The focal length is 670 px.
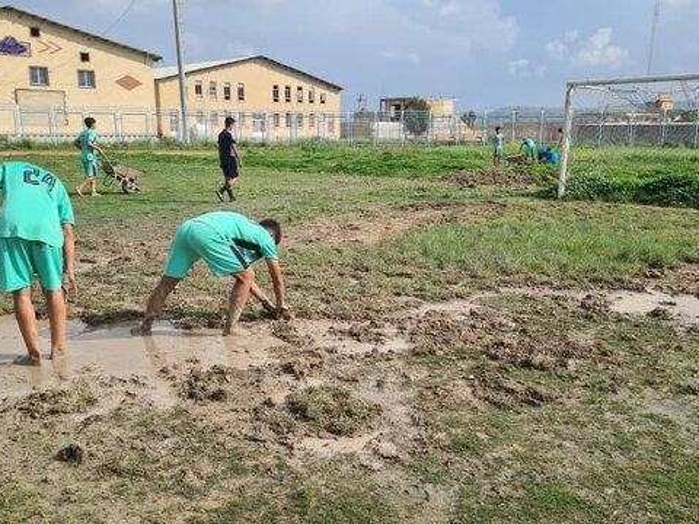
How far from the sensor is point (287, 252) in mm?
9097

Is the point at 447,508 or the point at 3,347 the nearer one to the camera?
the point at 447,508

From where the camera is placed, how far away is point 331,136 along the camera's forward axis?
51.3 metres

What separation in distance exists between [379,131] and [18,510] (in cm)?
4362

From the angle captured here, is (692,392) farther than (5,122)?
No

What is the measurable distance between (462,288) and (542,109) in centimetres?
3086

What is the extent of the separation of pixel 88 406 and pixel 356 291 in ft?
10.9

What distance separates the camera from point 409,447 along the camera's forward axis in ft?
12.8

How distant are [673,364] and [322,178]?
16.6m

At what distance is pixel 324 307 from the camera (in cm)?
666

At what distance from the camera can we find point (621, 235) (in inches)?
405

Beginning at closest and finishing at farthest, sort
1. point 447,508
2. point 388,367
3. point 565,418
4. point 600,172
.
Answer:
point 447,508 < point 565,418 < point 388,367 < point 600,172

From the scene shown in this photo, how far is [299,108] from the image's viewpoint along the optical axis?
200ft

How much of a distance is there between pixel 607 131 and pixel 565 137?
287cm

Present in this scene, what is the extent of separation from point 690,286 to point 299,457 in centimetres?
586

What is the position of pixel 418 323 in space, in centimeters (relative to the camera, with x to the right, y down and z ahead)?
(64, 57, 620)

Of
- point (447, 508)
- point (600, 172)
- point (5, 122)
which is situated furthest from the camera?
point (5, 122)

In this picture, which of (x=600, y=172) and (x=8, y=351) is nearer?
(x=8, y=351)

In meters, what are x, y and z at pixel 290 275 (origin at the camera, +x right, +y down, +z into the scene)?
(-0.68, 0.16, 7.85)

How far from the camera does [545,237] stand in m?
9.82

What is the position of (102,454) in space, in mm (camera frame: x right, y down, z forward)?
(-1363, 1068, 3806)

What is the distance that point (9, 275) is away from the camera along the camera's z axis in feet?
15.7

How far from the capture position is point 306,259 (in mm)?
8636
